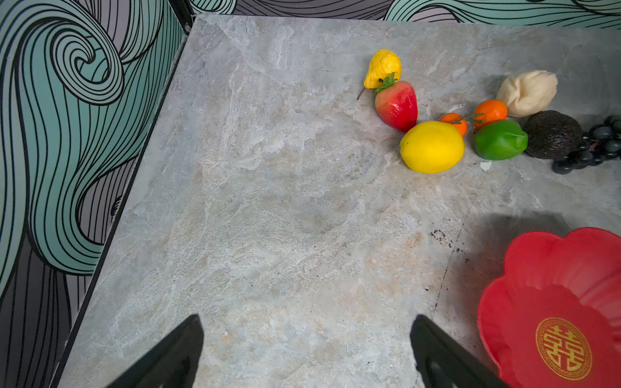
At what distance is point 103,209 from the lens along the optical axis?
0.36 metres

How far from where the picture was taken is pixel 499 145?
30.9 cm

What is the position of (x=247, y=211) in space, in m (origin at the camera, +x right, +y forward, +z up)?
(-0.087, 0.328, -0.017)

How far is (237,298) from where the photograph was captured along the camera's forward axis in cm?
28.9

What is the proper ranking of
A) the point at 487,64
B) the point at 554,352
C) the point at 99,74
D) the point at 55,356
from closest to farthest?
1. the point at 554,352
2. the point at 55,356
3. the point at 99,74
4. the point at 487,64

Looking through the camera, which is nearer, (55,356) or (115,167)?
(55,356)

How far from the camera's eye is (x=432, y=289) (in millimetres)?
284

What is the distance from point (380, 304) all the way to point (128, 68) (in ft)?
1.80

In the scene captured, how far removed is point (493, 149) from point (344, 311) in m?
0.30

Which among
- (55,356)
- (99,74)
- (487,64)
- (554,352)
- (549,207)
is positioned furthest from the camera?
(487,64)

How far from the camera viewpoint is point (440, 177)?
33.7cm

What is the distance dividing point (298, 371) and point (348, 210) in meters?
0.20

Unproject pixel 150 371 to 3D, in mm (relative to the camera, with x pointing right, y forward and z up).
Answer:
(-45, 64, -47)

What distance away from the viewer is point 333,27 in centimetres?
45.4

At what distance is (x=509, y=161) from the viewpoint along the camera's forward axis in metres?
0.34

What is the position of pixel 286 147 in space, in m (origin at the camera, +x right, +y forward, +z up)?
(-0.032, 0.363, 0.081)

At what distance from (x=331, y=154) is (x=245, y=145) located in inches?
5.69

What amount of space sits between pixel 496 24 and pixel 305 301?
0.63 m

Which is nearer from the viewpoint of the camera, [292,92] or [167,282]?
[167,282]

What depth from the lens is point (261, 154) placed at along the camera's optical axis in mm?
360

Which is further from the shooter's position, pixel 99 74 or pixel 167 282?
pixel 99 74

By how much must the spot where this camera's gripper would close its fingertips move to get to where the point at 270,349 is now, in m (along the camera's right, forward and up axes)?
(-0.043, 0.174, -0.122)

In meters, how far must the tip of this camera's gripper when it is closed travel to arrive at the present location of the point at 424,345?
0.05

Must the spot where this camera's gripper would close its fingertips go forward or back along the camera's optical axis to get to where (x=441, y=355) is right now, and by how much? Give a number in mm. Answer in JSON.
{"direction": "back", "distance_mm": 21}

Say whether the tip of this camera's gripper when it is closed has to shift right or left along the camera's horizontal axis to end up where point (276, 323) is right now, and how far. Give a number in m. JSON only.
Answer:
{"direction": "left", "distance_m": 0.036}

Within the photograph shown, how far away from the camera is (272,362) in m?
0.26

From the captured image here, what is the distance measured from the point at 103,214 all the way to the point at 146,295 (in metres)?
0.17
